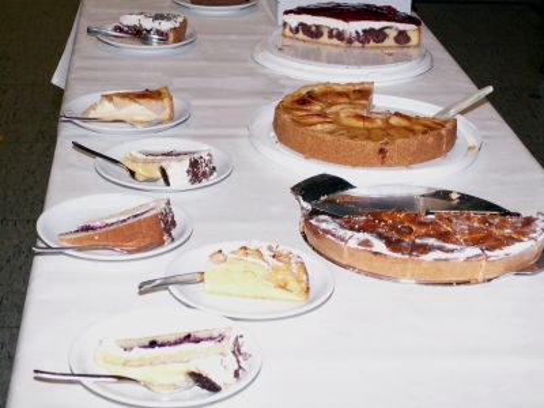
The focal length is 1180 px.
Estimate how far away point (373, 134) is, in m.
1.800
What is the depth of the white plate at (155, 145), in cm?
163.3
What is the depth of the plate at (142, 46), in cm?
217.9
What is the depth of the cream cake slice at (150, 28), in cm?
218.6
